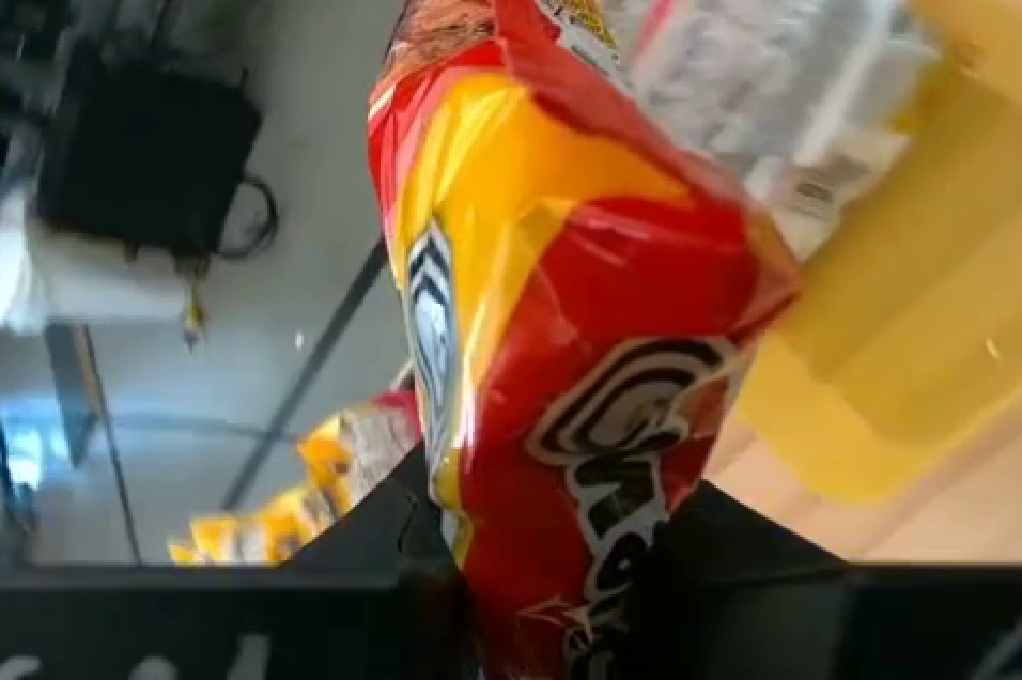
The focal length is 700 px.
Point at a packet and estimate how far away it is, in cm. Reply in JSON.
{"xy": [597, 276], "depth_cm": 5.3}
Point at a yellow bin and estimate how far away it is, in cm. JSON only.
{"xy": [982, 270], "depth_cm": 23.1}
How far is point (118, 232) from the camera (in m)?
2.204
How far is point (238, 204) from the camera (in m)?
2.424
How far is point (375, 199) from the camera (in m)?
1.880
